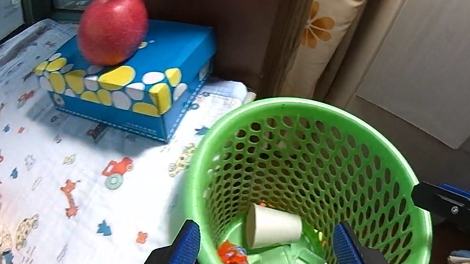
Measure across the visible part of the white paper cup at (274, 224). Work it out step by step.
Actual size ≈ 6.2 cm
Endpoints: (274, 209), (274, 246)
Apparent size = 246 - 209 = 37 px
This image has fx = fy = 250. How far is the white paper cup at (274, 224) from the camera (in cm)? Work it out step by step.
Depth = focal length · actual size / apparent size = 250 · 6.2 / 37 = 41.9 cm
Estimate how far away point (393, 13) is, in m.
0.428
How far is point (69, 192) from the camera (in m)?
0.224
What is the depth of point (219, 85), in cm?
36.3
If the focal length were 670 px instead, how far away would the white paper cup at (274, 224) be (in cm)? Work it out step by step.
Depth = focal length · actual size / apparent size = 670 · 6.2 / 37 = 112.3 cm
